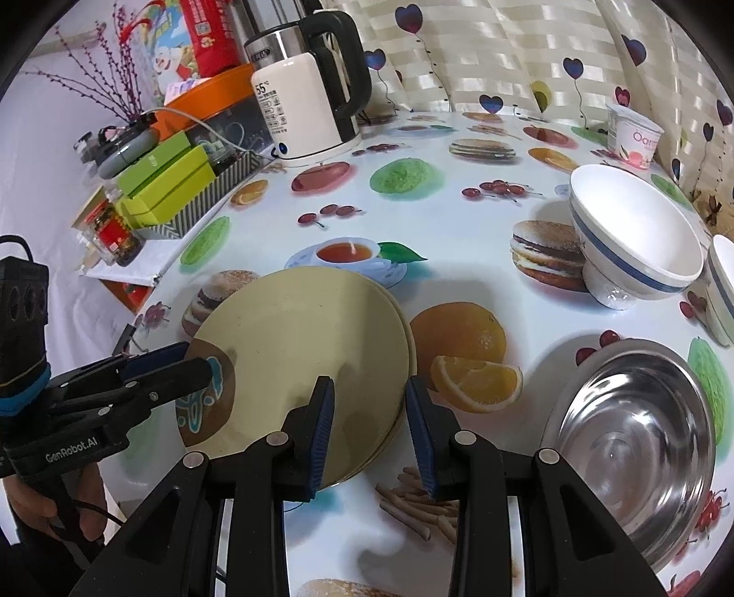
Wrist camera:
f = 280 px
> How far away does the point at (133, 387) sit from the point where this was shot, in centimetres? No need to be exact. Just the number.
10
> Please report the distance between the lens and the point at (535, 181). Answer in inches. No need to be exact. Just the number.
10
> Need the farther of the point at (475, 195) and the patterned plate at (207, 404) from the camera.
point at (475, 195)
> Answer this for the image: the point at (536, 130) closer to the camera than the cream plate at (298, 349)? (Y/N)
N
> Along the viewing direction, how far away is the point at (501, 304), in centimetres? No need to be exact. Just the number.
18
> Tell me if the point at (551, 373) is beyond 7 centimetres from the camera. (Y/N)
Y
